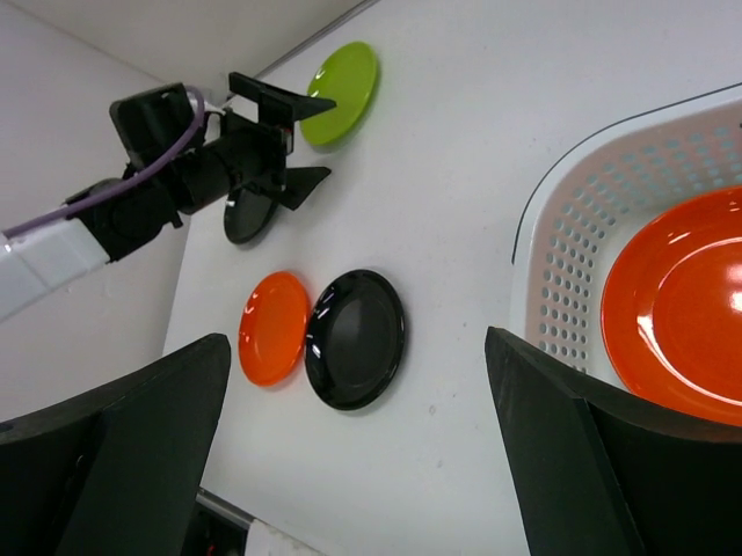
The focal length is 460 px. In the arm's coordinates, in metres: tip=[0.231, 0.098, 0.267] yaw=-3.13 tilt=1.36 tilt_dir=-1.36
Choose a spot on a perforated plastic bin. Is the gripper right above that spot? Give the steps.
Perforated plastic bin: pixel (674, 153)
Where the gripper would land: (613, 410)
Offset right in the picture ≈ 0.085 m
Offset up in the picture ≈ 0.132 m
Picture right, in the arm's axes = (cos(yaw), sin(yaw)) = (cos(-3.13), sin(-3.13)) = (-1.000, -0.012)
Picture up, in the arm's axes = (-sin(yaw), cos(yaw)) = (0.012, -1.000)
Move = offset right · picture right + offset up · picture up = 0.085 · (-1.000, -0.012) + 0.132 · (0.012, -1.000) = (-0.083, -0.133) m
Target = tip + move = (0.231, 0.098) + (-0.083, -0.133) = (0.148, -0.035) m
Length of the move = √((-0.083)² + (-0.133)²) = 0.157 m
Lined up (within 0.02 m)? 0.157 ≥ 0.02, so no
